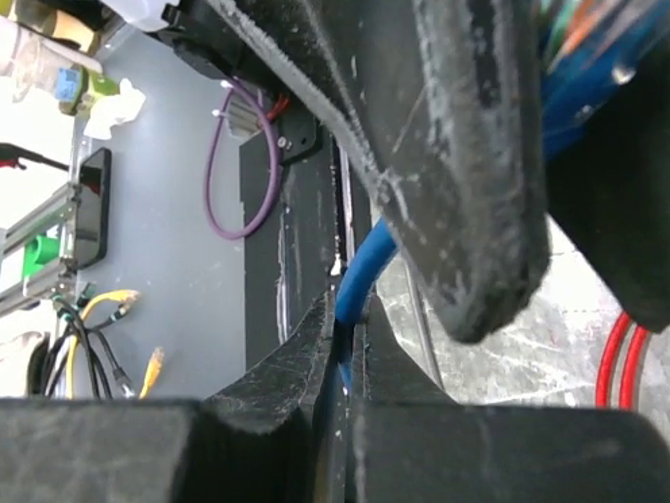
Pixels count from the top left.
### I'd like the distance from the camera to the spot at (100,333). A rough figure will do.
Roughly 690 millimeters.

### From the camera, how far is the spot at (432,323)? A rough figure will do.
Depth: 370 millimeters.

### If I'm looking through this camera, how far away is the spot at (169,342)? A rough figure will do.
590 millimeters.

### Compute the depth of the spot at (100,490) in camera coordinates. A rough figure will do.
Somewhere near 33 millimeters.

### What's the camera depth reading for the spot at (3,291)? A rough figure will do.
962 millimeters or so.

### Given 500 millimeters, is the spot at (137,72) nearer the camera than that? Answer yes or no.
no

